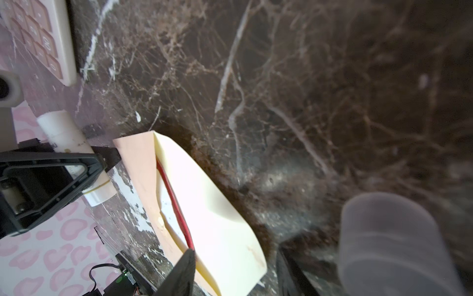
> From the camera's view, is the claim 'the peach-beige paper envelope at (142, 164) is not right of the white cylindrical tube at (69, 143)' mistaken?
yes
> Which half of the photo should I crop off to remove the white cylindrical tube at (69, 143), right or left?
left
